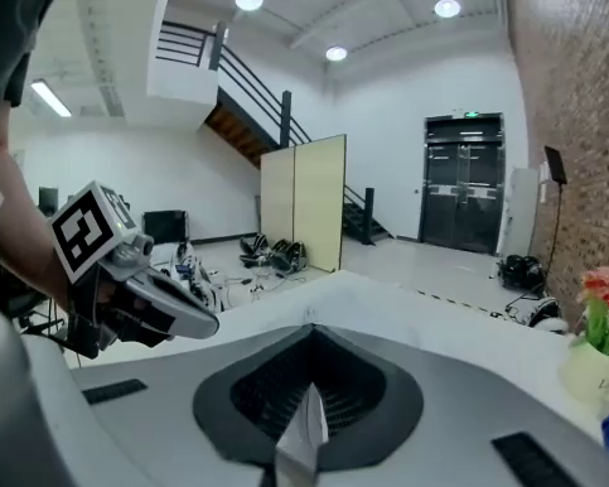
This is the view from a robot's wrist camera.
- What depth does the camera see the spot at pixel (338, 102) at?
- From the viewpoint of this photo, the spot at pixel (338, 102) is 17.6 ft away.
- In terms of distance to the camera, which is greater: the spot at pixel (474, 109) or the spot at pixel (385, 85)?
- Comparing how far the spot at pixel (474, 109) and the spot at pixel (385, 85) are from the camera, the farther is the spot at pixel (385, 85).
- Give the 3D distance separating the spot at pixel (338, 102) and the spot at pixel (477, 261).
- Straight-line distance, the spot at pixel (338, 102) to the spot at pixel (477, 261): 20.0 ft.
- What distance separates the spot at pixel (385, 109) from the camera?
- The spot at pixel (385, 109) has a depth from the camera of 14.4 ft.
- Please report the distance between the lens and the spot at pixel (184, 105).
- The camera is separated from the spot at pixel (184, 105) by 7.5 ft.
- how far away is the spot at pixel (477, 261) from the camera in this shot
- The spot at pixel (477, 261) has a depth from the camera of 9.8 ft.
